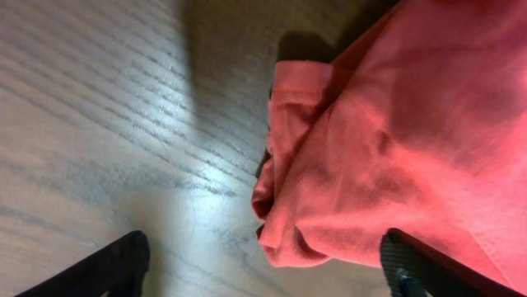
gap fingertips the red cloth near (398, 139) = 69 millimeters.
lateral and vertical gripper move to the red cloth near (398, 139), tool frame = 56 millimeters right; 27 millimeters up.
